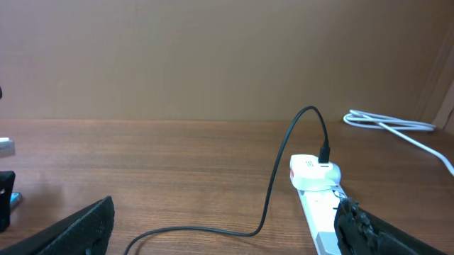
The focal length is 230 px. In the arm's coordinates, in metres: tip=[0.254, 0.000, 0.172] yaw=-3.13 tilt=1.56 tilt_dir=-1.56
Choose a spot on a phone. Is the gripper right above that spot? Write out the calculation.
Phone: at (18, 197)
Going straight down, the gripper lands: below the image
Gap right in the image ≈ -0.326 m
Gap up in the image ≈ 0.204 m
Image right, in the arm's axes = (cos(yaw), sin(yaw)) = (cos(-3.13), sin(-3.13)) = (-1.000, -0.012)
Image up, in the arm's axes = (-sin(yaw), cos(yaw)) = (0.012, -1.000)
Move = gap right × image right + gap up × image up = -0.326 × (-1.000, -0.012) + 0.204 × (0.012, -1.000) = (0.328, -0.200) m
New position = tip + move = (0.254, 0.000) + (0.328, -0.200) = (0.582, -0.200) m
Distance to move = √(0.328² + (-0.200)²) = 0.384 m
Lined up (within 0.02 m)? 0.384 ≥ 0.02, so no
